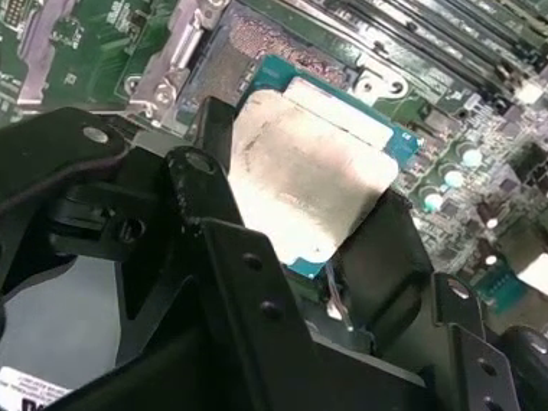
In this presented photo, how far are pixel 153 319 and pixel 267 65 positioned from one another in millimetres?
68

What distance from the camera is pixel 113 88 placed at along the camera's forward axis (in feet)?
0.793

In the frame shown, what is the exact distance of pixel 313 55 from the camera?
230 millimetres

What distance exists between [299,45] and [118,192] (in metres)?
0.144

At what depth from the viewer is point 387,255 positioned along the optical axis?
14.1 cm

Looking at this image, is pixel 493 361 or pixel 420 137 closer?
pixel 493 361

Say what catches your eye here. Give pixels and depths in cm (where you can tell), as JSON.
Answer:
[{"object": "cpu", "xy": [306, 183], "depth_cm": 15.0}, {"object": "open dark socket", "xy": [270, 48]}]

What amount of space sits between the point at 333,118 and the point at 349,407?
0.255ft

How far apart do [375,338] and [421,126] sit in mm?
139

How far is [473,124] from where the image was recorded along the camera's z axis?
0.249 m

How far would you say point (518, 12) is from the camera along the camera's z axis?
0.220 m

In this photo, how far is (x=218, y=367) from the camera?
0.076 meters

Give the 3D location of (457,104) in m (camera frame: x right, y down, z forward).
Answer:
(0.078, -0.043, 0.243)

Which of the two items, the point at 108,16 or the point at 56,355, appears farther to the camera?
the point at 108,16

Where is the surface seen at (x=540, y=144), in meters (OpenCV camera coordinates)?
(0.117, -0.027, 0.253)

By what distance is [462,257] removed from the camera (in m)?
0.288

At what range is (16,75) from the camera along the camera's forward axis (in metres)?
0.239

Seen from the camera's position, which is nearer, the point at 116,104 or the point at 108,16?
the point at 108,16
